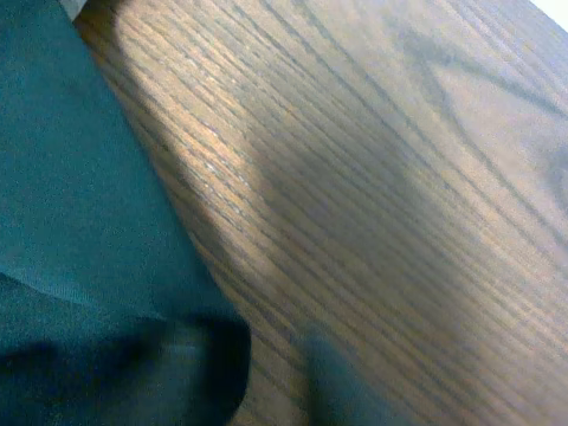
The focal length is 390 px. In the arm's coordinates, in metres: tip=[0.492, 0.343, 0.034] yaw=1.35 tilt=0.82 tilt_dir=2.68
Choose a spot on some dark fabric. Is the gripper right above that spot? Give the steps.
Dark fabric: pixel (56, 318)
Spot straight below the gripper: (224, 352)
Error right in the image ≈ -0.051 m
Error up in the image ≈ 0.009 m
Image right, in the arm's axes = (cos(yaw), sin(yaw)) = (cos(1.35), sin(1.35)) = (0.219, 0.976)
Image up, in the arm's axes = (-sin(yaw), cos(yaw)) = (-0.976, 0.219)
Move = error right × image right + error up × image up = -0.051 × (0.219, 0.976) + 0.009 × (-0.976, 0.219) = (-0.020, -0.048) m
Target = tip + move = (0.492, 0.343) + (-0.020, -0.048) = (0.472, 0.295) m
Distance to move = √((-0.020)² + (-0.048)²) = 0.052 m
Lined up (within 0.02 m)? 0.052 ≥ 0.02, so no
